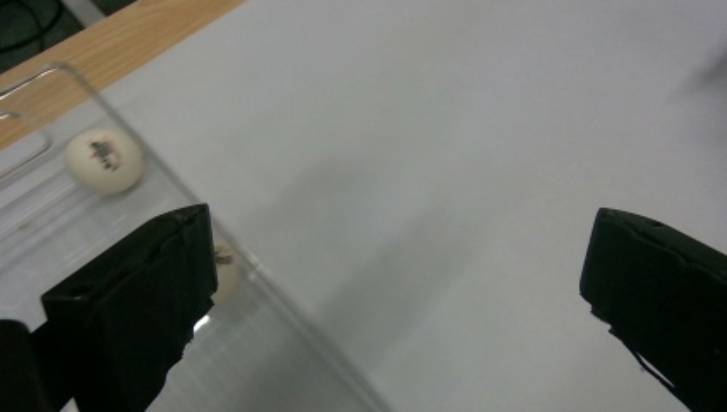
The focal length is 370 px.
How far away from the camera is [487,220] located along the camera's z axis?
0.25 meters

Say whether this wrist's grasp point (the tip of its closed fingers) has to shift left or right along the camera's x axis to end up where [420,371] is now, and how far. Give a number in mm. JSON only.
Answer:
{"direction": "right", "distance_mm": 23}

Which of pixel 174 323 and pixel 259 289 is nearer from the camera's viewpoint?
pixel 174 323

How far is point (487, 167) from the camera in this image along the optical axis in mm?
262

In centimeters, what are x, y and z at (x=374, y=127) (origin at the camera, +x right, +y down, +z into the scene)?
(0.8, -5.8, 27.4)

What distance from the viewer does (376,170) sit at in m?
0.26

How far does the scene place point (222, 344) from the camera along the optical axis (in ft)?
0.69

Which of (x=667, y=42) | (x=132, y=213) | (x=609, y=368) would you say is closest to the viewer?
(x=609, y=368)

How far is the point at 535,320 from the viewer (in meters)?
0.22

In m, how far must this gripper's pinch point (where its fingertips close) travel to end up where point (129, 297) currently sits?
0.07

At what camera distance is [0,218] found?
238mm

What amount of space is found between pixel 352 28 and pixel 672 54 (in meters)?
0.27

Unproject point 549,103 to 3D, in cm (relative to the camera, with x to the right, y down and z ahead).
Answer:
(14.4, -7.9, 28.6)

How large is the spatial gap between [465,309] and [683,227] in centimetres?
16.3

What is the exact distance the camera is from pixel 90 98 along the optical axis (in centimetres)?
27.7

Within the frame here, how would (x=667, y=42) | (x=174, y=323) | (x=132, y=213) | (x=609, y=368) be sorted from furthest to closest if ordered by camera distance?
(x=667, y=42), (x=132, y=213), (x=609, y=368), (x=174, y=323)

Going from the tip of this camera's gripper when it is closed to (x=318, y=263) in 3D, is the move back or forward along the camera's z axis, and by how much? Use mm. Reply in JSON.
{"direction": "forward", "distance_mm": 119}

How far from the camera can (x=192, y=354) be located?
20.9 centimetres

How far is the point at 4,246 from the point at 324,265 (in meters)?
0.20

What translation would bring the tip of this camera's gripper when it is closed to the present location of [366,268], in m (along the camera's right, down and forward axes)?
(-0.008, 0.031, 0.118)

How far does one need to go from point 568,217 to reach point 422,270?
4.22 inches

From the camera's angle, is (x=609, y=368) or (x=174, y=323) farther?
(x=609, y=368)

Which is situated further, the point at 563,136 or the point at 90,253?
the point at 563,136

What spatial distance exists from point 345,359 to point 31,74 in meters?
0.35

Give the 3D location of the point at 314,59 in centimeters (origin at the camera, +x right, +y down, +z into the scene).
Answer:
(-3.9, -11.8, 29.8)

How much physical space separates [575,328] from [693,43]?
278 mm

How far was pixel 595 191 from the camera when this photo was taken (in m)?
0.26
